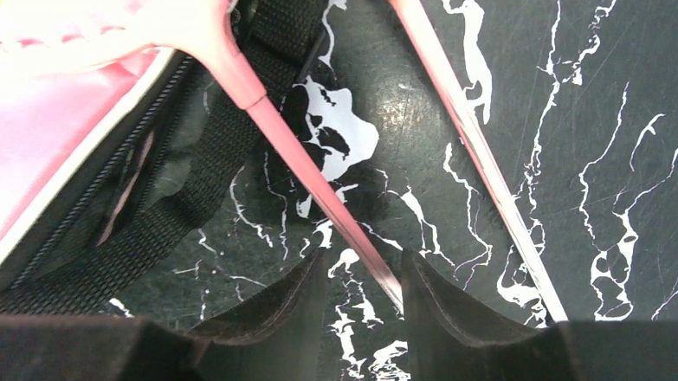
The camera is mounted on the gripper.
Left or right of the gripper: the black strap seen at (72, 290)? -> left
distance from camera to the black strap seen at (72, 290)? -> 11cm
